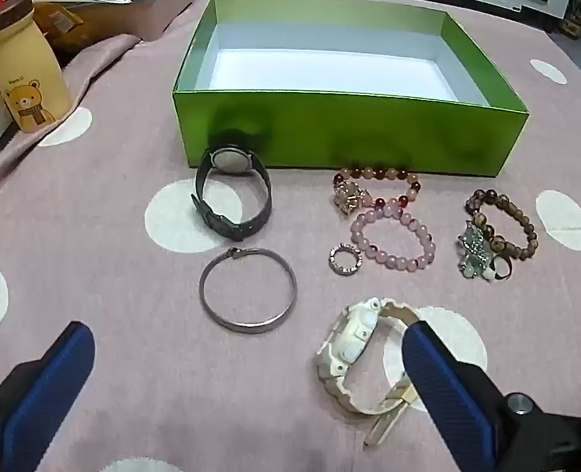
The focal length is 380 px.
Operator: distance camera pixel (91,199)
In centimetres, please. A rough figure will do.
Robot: 27 centimetres
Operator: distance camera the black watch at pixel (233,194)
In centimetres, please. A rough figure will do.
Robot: 28 centimetres
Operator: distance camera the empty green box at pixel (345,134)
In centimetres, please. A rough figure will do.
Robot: 27 centimetres
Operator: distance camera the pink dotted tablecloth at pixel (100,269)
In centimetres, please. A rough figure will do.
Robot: 23 centimetres
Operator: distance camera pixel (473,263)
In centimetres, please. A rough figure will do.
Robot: 25 centimetres
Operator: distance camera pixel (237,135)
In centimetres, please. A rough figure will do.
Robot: 27 centimetres
